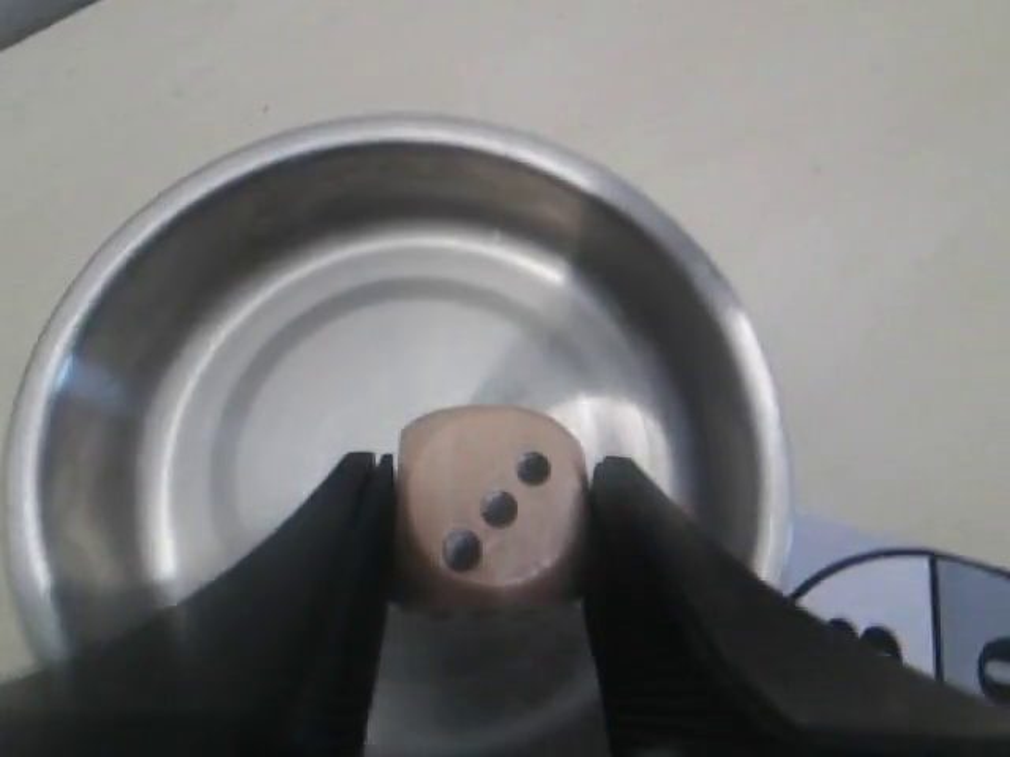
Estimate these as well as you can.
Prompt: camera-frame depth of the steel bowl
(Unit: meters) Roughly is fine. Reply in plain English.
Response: Roughly 0.24 meters.

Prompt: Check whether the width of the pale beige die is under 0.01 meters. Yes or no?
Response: no

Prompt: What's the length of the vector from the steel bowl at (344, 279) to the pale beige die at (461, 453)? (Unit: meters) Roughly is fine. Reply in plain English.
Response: About 0.14 meters apart.

